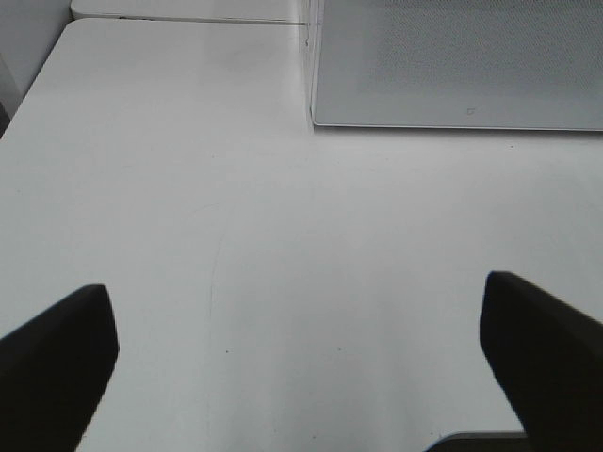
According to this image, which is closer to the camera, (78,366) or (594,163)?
(78,366)

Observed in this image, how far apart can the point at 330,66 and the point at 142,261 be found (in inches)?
10.44

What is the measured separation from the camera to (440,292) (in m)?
0.42

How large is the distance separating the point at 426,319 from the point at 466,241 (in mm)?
99

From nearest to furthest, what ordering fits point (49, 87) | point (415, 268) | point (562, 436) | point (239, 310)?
point (562, 436), point (239, 310), point (415, 268), point (49, 87)

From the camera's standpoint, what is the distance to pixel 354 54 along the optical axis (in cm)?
46.7

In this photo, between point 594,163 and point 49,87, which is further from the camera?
point 49,87

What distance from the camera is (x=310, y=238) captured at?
452mm

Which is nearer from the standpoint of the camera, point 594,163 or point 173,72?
point 594,163

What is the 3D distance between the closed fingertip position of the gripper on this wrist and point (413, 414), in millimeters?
275

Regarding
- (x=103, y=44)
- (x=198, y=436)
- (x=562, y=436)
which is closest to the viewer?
(x=562, y=436)

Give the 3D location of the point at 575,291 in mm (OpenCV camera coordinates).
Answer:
(247, 77, 422)

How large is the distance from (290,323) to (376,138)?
254mm

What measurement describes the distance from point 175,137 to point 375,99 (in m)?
0.23

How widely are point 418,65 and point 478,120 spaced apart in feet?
0.36

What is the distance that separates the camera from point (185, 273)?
42.3 cm

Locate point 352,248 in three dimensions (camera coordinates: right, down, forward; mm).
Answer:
(51, 41, 446)

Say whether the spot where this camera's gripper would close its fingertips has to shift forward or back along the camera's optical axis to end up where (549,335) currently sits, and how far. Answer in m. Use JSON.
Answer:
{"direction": "back", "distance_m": 0.027}

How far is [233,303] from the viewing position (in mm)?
405

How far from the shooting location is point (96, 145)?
0.53 meters

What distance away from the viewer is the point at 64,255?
43.2 cm

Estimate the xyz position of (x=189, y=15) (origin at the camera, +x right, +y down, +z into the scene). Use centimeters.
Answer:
(-16.7, -28.9, 71.2)

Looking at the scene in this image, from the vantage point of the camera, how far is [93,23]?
2.270 feet

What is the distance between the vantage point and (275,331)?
38.9cm

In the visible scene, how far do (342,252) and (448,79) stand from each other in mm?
218

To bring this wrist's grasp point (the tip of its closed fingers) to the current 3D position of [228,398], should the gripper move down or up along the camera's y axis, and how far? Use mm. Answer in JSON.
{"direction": "down", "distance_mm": 115}

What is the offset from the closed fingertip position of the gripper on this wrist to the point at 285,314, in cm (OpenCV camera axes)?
(-1.2, 6.2, 27.9)
